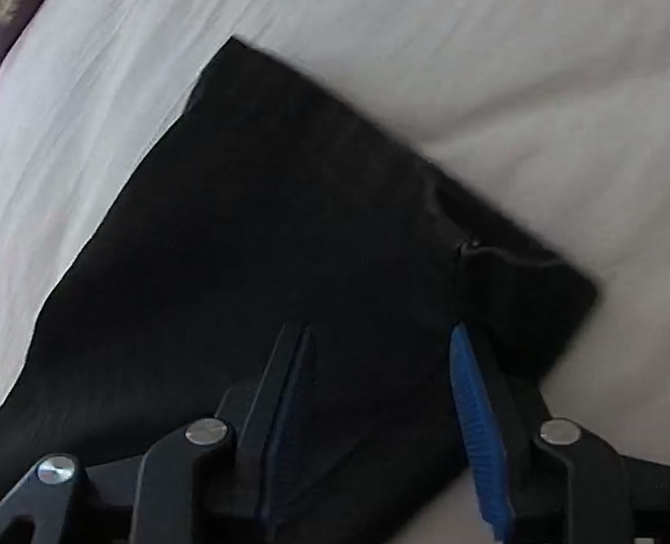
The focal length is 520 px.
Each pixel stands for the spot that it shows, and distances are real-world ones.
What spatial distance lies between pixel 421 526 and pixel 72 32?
0.568 m

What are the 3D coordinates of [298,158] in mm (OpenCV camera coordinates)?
(-13, -40, 181)

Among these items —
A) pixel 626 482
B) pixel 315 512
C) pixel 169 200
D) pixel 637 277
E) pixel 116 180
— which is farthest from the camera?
pixel 116 180

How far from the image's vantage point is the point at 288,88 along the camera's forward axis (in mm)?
195

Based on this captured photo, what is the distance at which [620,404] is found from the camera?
0.347ft

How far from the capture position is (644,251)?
0.111 meters

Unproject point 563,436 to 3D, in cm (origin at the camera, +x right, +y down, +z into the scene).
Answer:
(3.6, 2.8, 7.6)

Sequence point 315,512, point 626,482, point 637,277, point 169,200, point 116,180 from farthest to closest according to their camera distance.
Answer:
1. point 116,180
2. point 169,200
3. point 315,512
4. point 637,277
5. point 626,482

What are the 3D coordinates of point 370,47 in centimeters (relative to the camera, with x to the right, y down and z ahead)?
(1.3, -8.6, 18.7)

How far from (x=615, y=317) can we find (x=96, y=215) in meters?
0.264

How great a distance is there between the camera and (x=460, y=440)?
125mm

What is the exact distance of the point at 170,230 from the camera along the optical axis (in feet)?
0.664

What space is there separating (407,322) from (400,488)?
0.046 m

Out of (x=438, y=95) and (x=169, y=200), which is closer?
(x=438, y=95)

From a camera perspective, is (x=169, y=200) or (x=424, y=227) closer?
(x=424, y=227)

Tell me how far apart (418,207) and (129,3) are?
37.7cm

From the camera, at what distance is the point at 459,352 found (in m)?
0.108

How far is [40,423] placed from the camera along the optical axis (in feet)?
0.768

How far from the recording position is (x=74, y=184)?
312 millimetres

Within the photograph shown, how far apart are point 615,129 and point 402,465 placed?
0.107 meters

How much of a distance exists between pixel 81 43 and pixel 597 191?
1.589ft

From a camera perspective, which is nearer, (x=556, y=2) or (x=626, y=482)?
(x=626, y=482)

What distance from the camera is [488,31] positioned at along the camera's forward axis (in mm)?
156
